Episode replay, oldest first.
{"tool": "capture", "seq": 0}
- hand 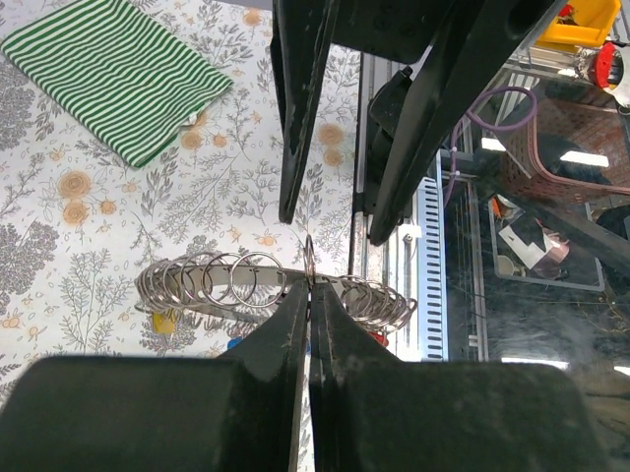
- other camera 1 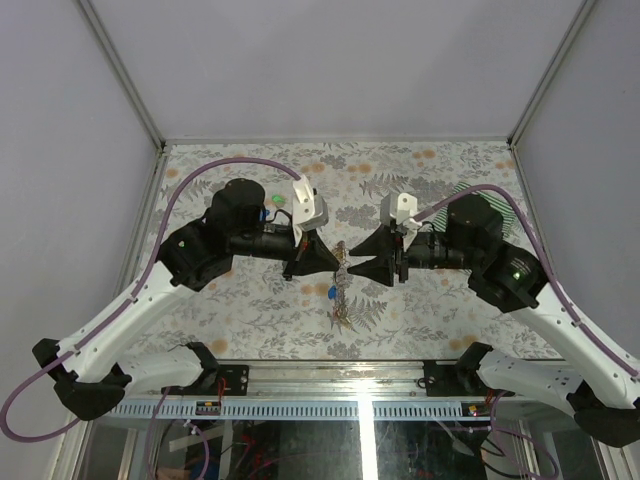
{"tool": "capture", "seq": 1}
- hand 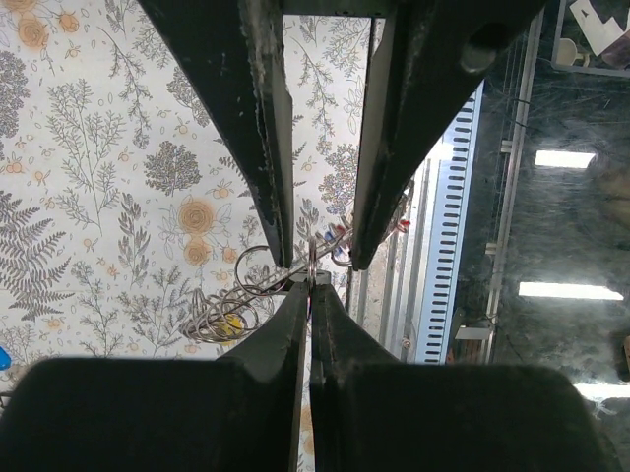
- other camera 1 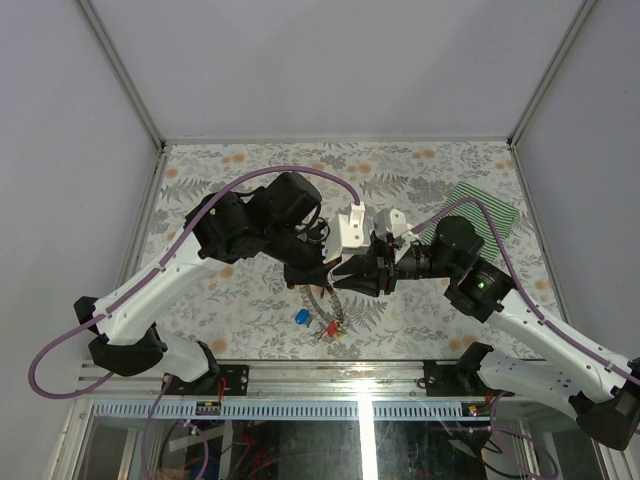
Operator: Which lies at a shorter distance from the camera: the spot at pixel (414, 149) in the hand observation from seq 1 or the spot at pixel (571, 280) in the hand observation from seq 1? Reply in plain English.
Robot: The spot at pixel (414, 149) in the hand observation from seq 1, it seems.
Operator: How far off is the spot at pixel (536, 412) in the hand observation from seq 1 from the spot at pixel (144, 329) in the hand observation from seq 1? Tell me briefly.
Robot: Roughly 0.489 m in a straight line.
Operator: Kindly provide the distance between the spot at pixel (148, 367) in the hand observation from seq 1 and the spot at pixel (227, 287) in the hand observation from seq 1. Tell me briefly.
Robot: It comes to 0.432 m.
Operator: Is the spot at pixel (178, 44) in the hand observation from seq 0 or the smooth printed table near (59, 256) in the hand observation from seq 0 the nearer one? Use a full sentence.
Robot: The smooth printed table near (59, 256) in the hand observation from seq 0 is nearer the lens.
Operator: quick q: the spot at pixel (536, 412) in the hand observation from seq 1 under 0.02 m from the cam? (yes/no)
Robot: no
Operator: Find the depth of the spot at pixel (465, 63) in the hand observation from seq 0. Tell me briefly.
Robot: 0.103 m.
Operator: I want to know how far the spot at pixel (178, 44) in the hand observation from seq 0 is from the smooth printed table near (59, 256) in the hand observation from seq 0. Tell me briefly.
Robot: roughly 0.353 m
